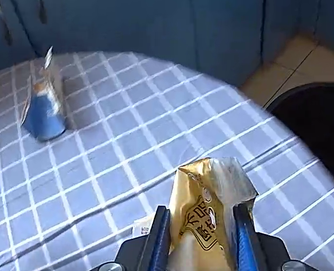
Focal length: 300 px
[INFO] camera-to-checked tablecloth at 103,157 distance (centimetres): 23
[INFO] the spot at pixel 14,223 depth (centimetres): 21
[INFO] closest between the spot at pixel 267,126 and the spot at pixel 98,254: spot at pixel 98,254
